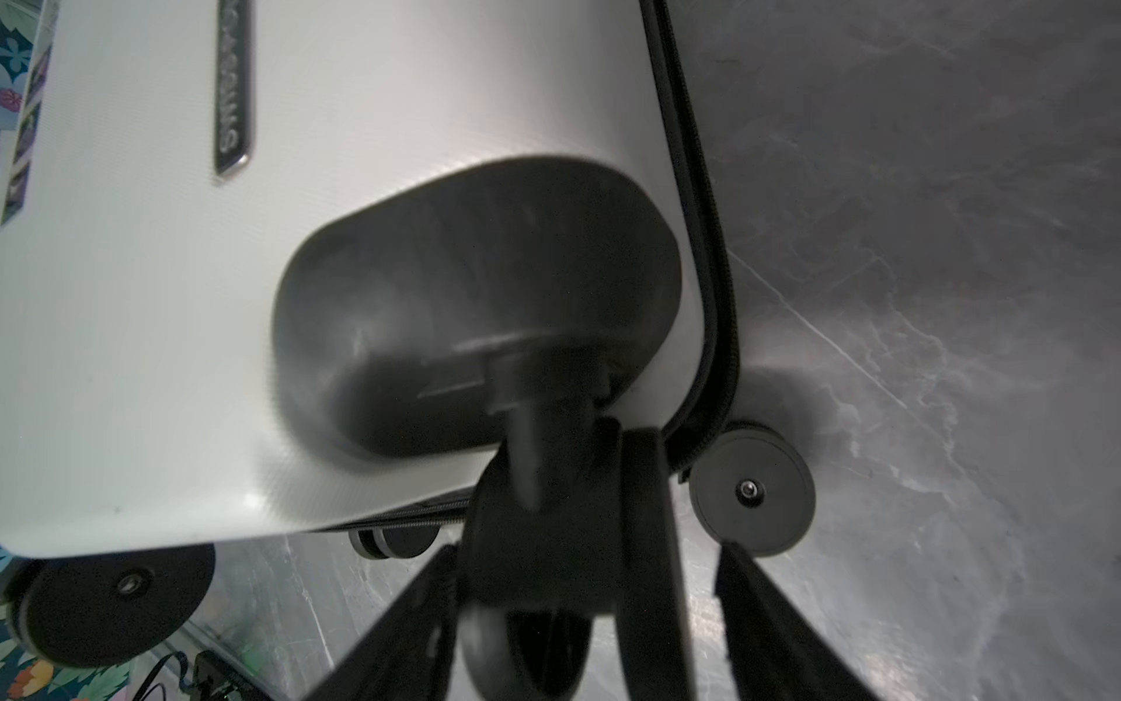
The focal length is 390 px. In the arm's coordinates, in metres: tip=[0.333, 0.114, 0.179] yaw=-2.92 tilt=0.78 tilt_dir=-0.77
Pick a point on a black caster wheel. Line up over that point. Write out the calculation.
Black caster wheel: at (546, 577)
Where the gripper would land: (580, 563)
Gap right in the image ≈ 0.003 m
Gap up in the image ≈ 0.004 m
Image right, in the arm's axes = (cos(yaw), sin(yaw)) = (cos(-2.92), sin(-2.92)) = (-0.976, -0.220)
Image up, in the arm's axes = (-sin(yaw), cos(yaw)) = (0.220, -0.976)
Move = gap right * image right + gap up * image up = 0.003 * (-0.976, -0.220) + 0.004 * (0.220, -0.976) = (-0.002, -0.005) m
Target = tip + move = (0.333, 0.114) + (-0.002, -0.005) = (0.331, 0.109) m
Distance to move = sqrt((-0.002)^2 + (-0.005)^2) = 0.005 m
Lined up already (within 0.02 m)? 0.005 < 0.02, so yes
